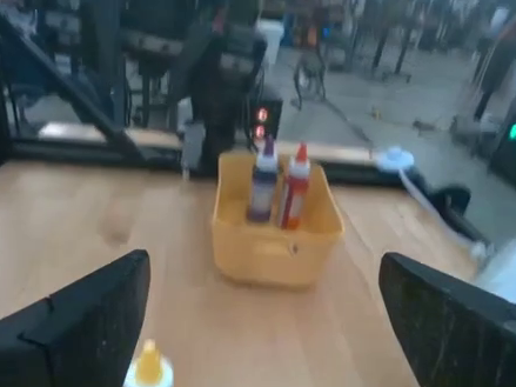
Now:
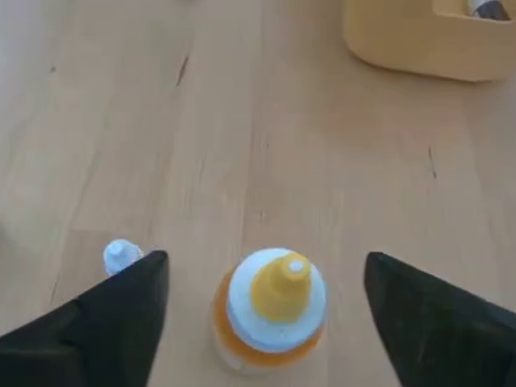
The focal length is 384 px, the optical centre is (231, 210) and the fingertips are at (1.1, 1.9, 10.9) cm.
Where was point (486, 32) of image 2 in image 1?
[287, 259]
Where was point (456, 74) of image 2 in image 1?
[283, 284]
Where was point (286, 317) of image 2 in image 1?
[152, 380]
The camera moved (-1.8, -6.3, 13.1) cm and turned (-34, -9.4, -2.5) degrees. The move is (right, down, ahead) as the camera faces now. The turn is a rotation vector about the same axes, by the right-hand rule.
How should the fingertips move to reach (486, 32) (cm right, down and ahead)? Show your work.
Same point in image 1: (287, 259)
Lens distortion: small
Corrected for the turn = (287, 259) rotated by (34, 9.4, 2.5) degrees = (369, 18)
Shift in x = 369 - 486 = -117 px
Pixels from centre = 369 - 231 = 138 px
Depth = (focal length * move right - pixels from centre * move ahead) / shift = (384 * (-1.8) - 138 * 13.1) / (-117) = (-691.2 - 1807.8) / (-117) = -2499 / (-117) = 21.4 cm
Right of the camera ~ 14.4 cm
Down from the camera ~ -10.0 cm
From the fingertips = (right, down, depth) - fingertips = (14.4, -10.0, 21.4) - (1.1, 1.9, 10.9) = (13.3, -11.9, 10.5) cm
If I closed now, would that point be between the fingertips? no
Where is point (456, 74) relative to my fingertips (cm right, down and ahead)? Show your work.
Same point in image 1: (283, 284)
Lens distortion: small
Corrected for the turn = (283, 284) rotated by (34, 9.4, 2.5) degrees = (359, 48)
Shift in x = 359 - 456 = -97 px
Pixels from centre = 359 - 231 = 128 px
Depth = (focal length * move right - pixels from centre * move ahead) / shift = (384 * (-1.8) - 128 * 13.1) / (-97) = (-691.2 - 1676.8) / (-97) = -2368 / (-97) = 24.4 cm
Right of the camera ~ 14.5 cm
Down from the camera ~ -8.7 cm
From the fingertips = (right, down, depth) - fingertips = (14.5, -8.7, 24.4) - (1.1, 1.9, 10.9) = (13.4, -10.6, 13.5) cm
If I closed now, would that point be between the fingertips? no
